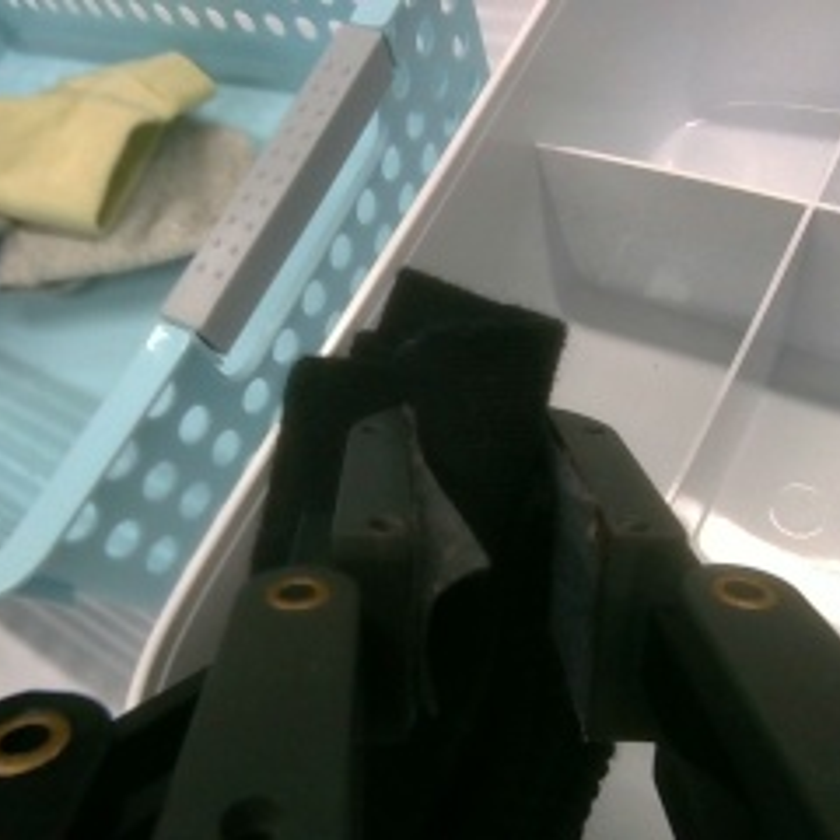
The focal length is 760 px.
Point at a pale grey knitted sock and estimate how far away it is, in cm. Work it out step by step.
Position in the image: (201, 159)
Edge pixels: (30, 290), (248, 144)
Size in the image = √((248 - 30)² + (290 - 144)²) = 262 px
Actual size ≈ 9.1 cm
Distance = focal length × actual size / size in the image = 760 × 9.1 / 262 = 26.4 cm
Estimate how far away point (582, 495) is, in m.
0.078
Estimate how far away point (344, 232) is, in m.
0.198
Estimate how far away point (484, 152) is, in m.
0.153
